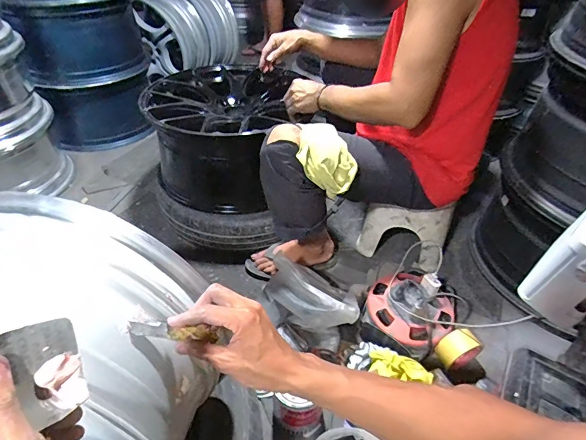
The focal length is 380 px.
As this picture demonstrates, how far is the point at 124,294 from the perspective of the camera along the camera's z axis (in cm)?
43.9

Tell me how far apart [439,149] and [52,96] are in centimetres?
133.8

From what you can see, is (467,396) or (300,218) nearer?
(467,396)

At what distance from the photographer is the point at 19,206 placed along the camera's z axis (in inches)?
17.89

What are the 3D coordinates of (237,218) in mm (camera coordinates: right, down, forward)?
(-155, -5, 1074)

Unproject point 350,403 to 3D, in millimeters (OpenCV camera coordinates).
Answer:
(60, 190, 397)

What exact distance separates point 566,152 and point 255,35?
2053mm

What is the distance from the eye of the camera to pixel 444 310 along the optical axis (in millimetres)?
915

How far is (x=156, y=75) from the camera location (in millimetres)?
1765

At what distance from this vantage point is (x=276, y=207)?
33.60 inches

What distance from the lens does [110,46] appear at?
1388mm

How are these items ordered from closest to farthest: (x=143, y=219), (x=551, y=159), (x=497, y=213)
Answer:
1. (x=551, y=159)
2. (x=497, y=213)
3. (x=143, y=219)

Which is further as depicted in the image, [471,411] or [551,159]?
[551,159]

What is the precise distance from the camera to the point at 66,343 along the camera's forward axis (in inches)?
10.40

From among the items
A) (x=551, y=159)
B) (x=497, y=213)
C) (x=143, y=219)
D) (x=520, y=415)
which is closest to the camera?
(x=520, y=415)

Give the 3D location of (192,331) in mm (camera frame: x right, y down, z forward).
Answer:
(-120, 134, 459)

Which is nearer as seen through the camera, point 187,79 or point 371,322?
point 371,322

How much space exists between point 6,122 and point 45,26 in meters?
0.341

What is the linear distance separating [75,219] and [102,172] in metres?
1.042

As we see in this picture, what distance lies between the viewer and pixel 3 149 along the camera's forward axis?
1.212m

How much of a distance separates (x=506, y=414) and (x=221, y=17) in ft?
6.146

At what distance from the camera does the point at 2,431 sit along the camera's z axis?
0.209 meters

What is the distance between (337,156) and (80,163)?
1.109 meters
